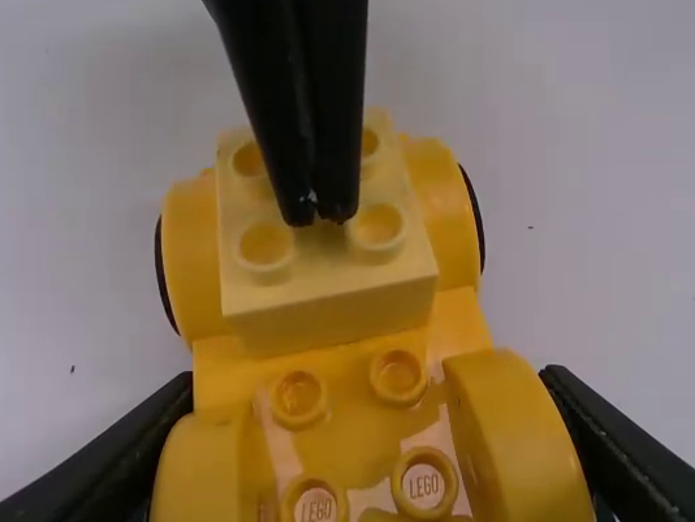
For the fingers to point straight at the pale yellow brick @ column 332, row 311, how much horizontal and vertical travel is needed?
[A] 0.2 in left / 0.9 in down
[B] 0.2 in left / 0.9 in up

B

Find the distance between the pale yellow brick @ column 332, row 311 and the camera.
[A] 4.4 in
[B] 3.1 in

B

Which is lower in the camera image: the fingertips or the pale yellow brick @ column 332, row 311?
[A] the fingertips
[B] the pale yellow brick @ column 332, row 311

A

